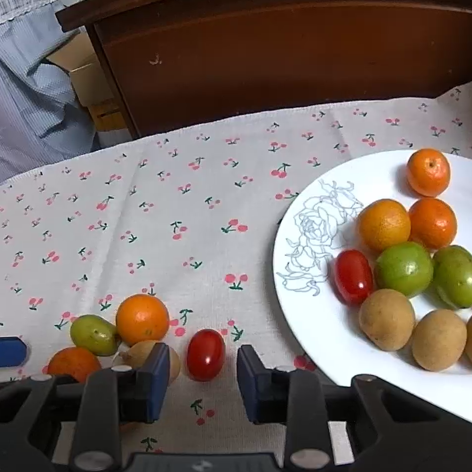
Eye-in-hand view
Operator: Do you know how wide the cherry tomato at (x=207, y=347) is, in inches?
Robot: 0.8 inches
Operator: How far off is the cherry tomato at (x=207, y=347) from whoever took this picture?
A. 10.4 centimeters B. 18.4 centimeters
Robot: B. 18.4 centimeters
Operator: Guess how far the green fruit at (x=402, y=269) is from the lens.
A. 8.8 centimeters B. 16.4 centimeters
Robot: B. 16.4 centimeters
